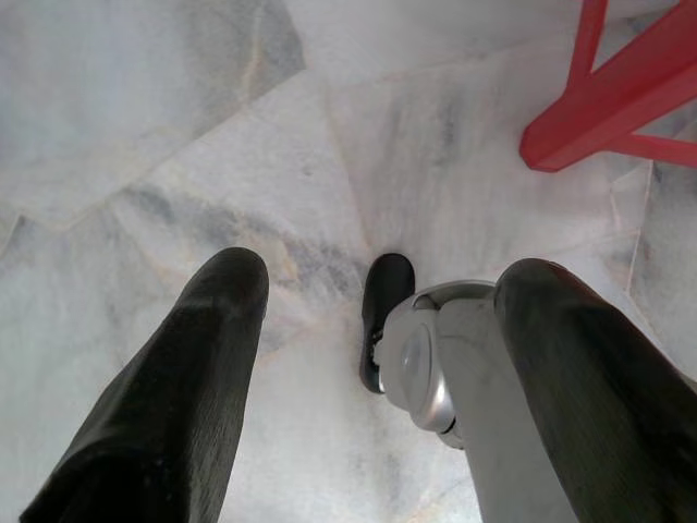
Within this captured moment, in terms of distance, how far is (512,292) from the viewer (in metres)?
0.097

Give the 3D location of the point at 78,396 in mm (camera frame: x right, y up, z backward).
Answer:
(-398, -202, -642)

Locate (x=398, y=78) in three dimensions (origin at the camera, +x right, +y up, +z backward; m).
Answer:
(0.071, 0.269, -0.662)

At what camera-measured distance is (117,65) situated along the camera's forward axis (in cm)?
66.2

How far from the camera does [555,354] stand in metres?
0.077

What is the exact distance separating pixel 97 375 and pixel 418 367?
1.807 feet

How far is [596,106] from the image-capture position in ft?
1.643

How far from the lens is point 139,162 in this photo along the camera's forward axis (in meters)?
0.653

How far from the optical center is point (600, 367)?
0.066 meters

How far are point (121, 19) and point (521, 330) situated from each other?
78.8 cm

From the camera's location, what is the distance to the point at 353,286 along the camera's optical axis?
645 mm

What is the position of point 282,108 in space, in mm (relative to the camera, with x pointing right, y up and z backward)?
(-101, 223, -657)

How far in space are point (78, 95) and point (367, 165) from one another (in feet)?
1.463

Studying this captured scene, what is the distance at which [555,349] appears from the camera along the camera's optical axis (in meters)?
0.077

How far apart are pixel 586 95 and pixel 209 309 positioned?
574 mm

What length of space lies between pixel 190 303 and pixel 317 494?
64.8cm

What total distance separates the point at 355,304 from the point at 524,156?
13.12 inches

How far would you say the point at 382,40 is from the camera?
66.6 cm
